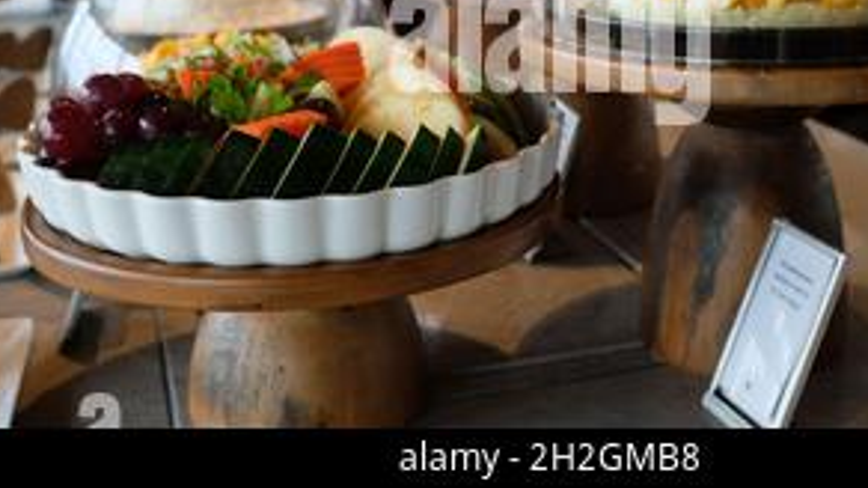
Query: Camera-to-wooden pedestal stand at (298, 322) range?
Result: 108.0 centimeters
Query: Give the depth of the surface at (218, 287) relative to the camera.
Result: 98.8 centimeters
Query: How far does the camera sit from the serving platter at (289, 215)?
Result: 99.2 centimeters
Query: Let me know the depth of the small white sign card at (777, 331).
Result: 111.9 centimeters
